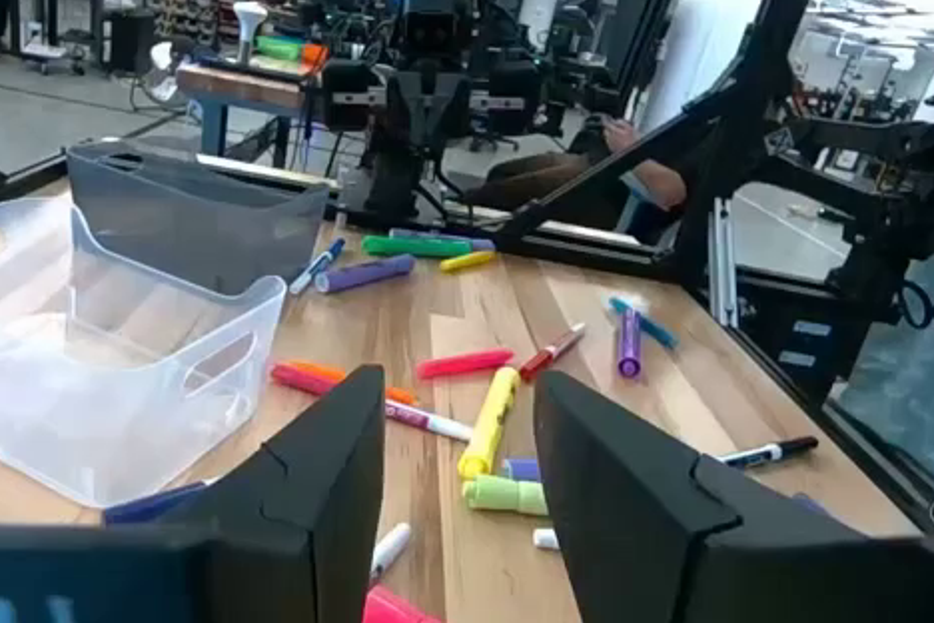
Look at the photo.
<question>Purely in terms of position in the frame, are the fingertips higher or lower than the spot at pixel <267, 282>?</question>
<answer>Lower</answer>
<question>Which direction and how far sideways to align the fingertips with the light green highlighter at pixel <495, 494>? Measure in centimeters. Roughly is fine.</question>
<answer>Right by 3 centimeters</answer>
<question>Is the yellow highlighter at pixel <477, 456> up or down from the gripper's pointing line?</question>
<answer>Down</answer>
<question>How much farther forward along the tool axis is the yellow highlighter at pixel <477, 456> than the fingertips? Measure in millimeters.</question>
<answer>219 millimeters</answer>
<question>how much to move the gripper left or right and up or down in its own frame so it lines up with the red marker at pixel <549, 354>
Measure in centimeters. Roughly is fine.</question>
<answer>Right by 10 centimeters and down by 17 centimeters</answer>
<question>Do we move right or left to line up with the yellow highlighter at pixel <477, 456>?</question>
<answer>Right</answer>
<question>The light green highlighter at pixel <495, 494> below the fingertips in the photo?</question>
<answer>Yes</answer>
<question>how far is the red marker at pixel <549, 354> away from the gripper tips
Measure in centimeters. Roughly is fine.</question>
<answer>42 centimeters</answer>
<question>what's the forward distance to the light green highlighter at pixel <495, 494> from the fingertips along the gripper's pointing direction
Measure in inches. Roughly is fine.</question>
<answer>7 inches</answer>
